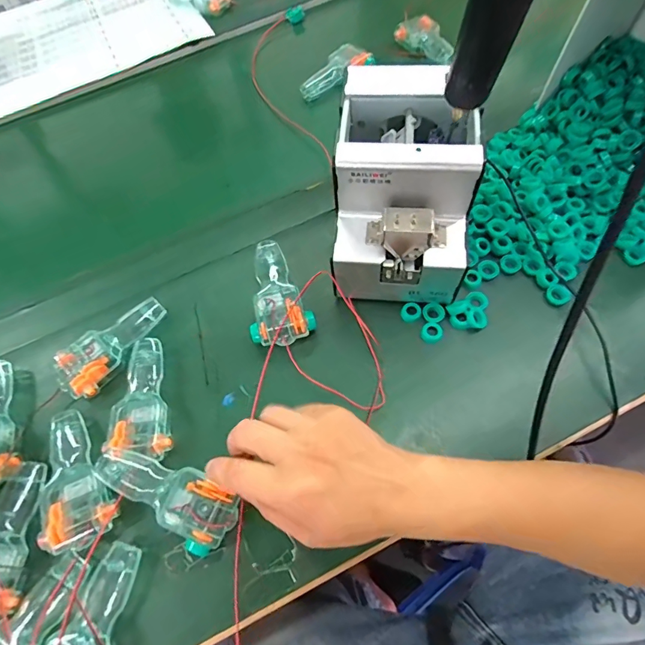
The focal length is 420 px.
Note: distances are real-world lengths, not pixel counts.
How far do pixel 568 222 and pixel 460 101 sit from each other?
0.241 meters

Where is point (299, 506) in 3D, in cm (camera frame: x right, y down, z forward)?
(-1.4, 11.6, 26.3)

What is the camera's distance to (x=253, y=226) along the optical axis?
85.2cm

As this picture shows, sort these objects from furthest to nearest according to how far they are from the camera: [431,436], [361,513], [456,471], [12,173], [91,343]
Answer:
1. [12,173]
2. [91,343]
3. [431,436]
4. [456,471]
5. [361,513]

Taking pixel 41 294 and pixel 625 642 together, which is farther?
pixel 41 294

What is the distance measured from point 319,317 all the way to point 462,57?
0.260 metres

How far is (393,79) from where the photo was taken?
39.1 cm

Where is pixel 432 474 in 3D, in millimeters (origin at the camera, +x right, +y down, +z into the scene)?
(78, 108, 295)

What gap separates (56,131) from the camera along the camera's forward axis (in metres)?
1.193

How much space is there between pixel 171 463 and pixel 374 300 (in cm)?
26.0

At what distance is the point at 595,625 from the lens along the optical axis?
0.420m

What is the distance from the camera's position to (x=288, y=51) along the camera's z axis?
0.807 m

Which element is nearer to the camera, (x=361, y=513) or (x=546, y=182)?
(x=361, y=513)

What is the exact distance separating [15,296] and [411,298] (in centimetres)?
123.5

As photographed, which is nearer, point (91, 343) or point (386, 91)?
point (386, 91)

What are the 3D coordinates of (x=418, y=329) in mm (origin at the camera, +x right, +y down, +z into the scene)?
(102, 7, 441)

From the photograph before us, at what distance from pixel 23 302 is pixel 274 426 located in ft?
4.101

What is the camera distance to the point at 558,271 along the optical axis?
0.450 m

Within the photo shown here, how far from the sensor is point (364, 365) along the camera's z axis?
17.34 inches

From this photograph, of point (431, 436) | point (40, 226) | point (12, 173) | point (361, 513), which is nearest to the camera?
point (361, 513)

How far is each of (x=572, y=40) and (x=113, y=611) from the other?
0.728 meters

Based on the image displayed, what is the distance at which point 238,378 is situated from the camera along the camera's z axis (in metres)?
0.431

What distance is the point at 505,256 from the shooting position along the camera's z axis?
1.525ft
